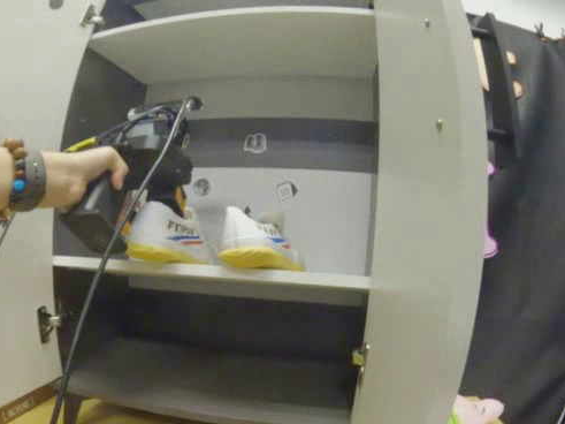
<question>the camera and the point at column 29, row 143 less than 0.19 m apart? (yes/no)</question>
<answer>no</answer>
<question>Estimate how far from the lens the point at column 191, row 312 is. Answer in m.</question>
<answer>around 0.679 m</answer>
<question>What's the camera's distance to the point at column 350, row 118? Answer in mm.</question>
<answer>around 715 mm</answer>
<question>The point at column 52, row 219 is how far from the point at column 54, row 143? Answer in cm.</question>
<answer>around 13.6 cm</answer>
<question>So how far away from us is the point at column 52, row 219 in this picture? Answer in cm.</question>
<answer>around 48.2 cm</answer>
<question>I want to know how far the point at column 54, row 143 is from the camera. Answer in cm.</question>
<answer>around 48.5 cm</answer>
